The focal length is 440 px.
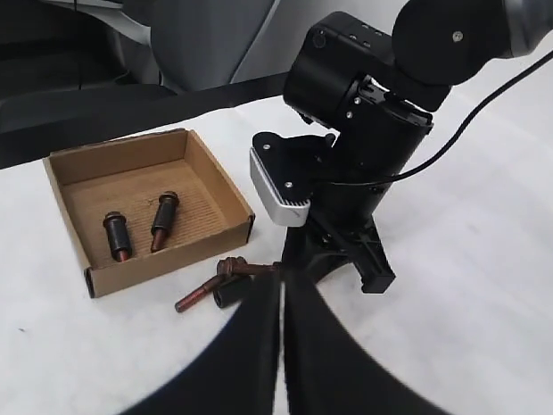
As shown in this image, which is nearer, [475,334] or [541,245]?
[475,334]

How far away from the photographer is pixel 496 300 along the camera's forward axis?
43.7cm

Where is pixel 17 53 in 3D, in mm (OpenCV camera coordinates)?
(-1062, -634, 1799)

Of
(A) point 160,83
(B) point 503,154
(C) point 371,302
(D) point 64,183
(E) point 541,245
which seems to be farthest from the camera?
(A) point 160,83

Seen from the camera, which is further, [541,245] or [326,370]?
[541,245]

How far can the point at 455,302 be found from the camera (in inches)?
16.87

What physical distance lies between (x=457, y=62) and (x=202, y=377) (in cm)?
25.1

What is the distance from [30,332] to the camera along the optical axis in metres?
0.34

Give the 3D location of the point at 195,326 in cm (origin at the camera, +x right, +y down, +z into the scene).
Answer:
(-6.6, 9.7, 36.8)

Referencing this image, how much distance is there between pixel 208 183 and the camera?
47.9cm

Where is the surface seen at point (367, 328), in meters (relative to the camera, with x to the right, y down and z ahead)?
(0.079, 0.106, 0.393)

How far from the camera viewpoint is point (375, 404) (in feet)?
0.21

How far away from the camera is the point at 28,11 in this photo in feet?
6.62

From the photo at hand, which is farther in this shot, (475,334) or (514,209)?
(514,209)

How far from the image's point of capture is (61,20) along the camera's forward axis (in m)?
2.00

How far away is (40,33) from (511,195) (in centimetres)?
199.3

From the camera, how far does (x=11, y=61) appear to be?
180.0 cm

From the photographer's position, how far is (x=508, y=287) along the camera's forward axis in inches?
17.82

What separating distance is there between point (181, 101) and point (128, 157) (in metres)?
0.17

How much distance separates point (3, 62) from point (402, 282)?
194.2 cm

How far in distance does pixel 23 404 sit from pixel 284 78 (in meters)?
0.56

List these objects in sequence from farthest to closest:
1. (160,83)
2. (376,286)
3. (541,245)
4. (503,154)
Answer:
(160,83) > (503,154) > (541,245) > (376,286)

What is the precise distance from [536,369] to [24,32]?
7.054 ft
